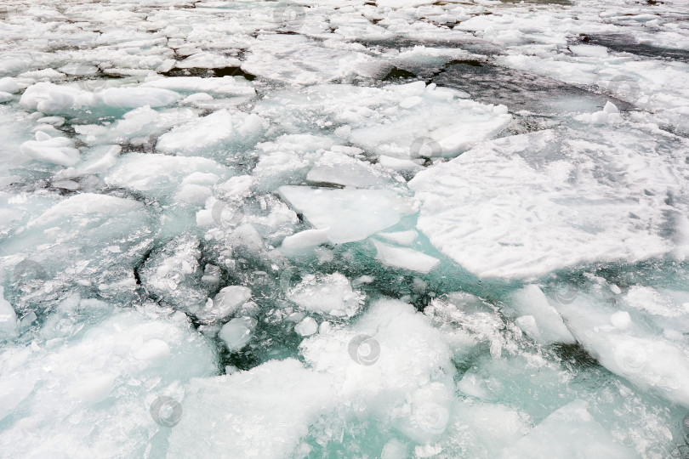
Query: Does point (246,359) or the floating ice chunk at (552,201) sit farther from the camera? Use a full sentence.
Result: Of point (246,359) and the floating ice chunk at (552,201), the more distant from the viewpoint is the floating ice chunk at (552,201).
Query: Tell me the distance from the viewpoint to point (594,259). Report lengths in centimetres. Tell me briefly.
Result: Point (594,259) lies at roughly 371.8 centimetres from the camera.
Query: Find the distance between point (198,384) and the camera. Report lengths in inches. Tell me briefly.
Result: Point (198,384) lies at roughly 117.7 inches from the camera.
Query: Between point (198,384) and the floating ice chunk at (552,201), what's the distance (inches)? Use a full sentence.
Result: The straight-line distance between point (198,384) and the floating ice chunk at (552,201) is 130.4 inches.
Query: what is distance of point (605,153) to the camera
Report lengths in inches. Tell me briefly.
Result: Point (605,153) appears at a camera distance of 197.5 inches.
